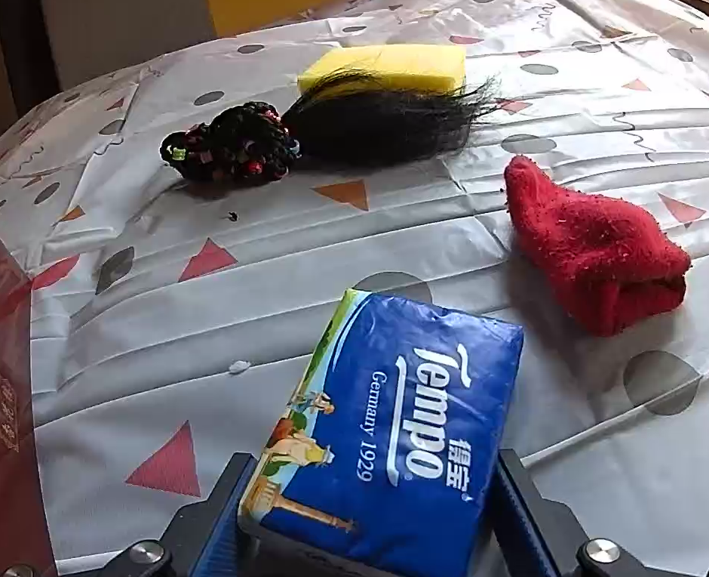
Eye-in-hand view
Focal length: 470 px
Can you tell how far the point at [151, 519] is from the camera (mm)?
115 millimetres
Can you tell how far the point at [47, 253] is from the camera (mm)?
244 millimetres
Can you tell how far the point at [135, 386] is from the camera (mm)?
153 millimetres
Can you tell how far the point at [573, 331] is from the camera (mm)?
144 millimetres
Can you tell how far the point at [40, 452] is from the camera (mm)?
139 millimetres
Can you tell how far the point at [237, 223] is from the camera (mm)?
217 millimetres
